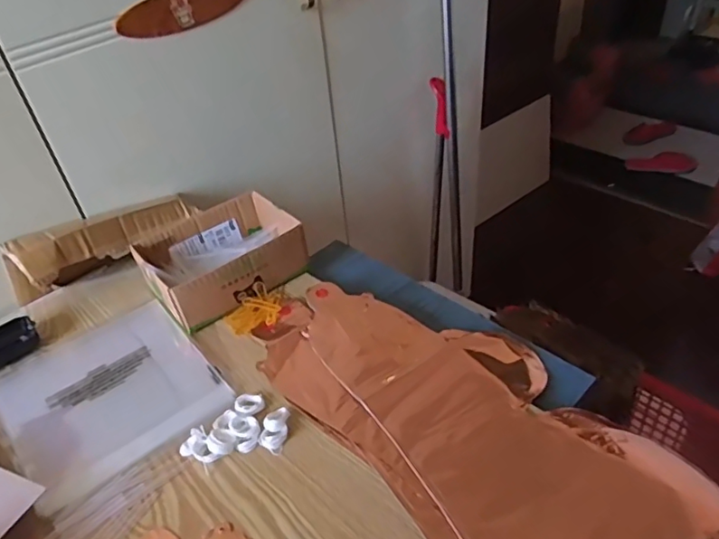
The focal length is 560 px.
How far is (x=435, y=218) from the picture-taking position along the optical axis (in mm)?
1365

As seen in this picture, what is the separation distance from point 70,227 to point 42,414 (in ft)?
0.865

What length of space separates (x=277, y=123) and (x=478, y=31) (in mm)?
544

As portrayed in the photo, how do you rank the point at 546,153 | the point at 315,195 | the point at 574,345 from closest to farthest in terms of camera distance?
the point at 574,345
the point at 315,195
the point at 546,153

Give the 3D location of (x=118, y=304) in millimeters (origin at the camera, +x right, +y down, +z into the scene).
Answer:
(-316, 46, 729)

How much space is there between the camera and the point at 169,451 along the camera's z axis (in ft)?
1.752

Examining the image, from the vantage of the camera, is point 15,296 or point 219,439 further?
point 15,296

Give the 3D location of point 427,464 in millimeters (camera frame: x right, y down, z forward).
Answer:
(62, 179, 502)

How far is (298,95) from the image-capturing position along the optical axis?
38.71 inches

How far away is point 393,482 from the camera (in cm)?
49.1

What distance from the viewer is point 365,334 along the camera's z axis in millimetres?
620

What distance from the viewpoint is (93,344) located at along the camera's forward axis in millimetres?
680

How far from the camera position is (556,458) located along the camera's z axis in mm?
499

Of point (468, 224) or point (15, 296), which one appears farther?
point (468, 224)

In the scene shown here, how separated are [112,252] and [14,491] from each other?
0.349 m

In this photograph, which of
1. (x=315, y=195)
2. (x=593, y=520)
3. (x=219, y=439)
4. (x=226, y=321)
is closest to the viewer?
(x=593, y=520)

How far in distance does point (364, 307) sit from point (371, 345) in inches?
2.54

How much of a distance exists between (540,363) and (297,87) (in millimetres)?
632

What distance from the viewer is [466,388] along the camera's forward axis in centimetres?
56.9

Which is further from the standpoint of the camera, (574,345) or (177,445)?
(574,345)

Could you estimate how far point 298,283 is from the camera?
71.9cm

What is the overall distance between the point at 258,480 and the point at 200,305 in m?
0.232

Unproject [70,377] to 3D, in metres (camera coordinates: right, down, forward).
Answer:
(-0.335, 0.125, 0.635)
